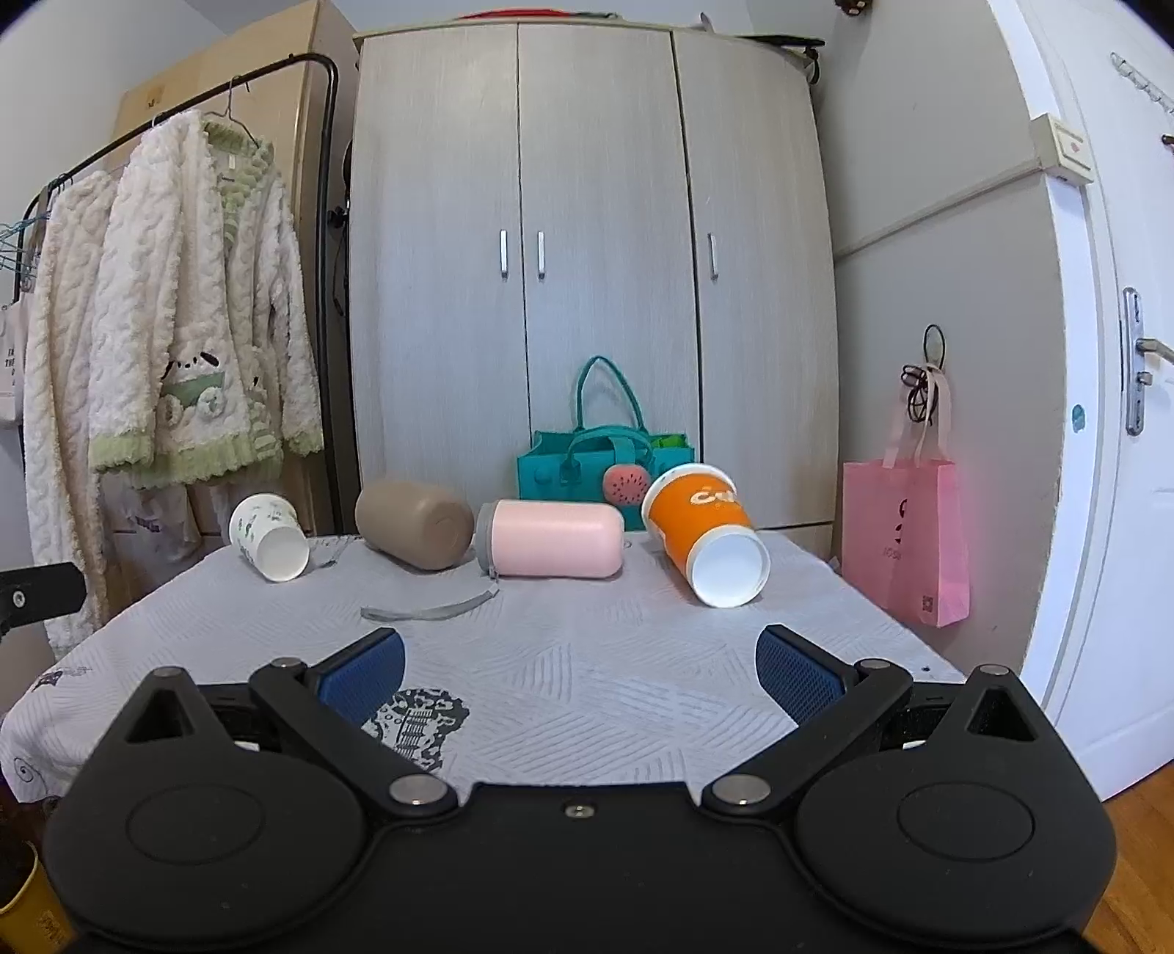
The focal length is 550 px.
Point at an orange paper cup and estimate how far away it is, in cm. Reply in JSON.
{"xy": [690, 511], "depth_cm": 41.2}
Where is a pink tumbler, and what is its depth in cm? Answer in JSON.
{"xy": [523, 538], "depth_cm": 42.5}
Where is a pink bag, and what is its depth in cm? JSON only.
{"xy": [907, 561], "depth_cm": 80.8}
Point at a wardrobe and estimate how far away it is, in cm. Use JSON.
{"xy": [564, 194], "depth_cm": 96.6}
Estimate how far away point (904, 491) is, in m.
0.833
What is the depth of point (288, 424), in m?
0.927
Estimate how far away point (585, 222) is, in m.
0.985
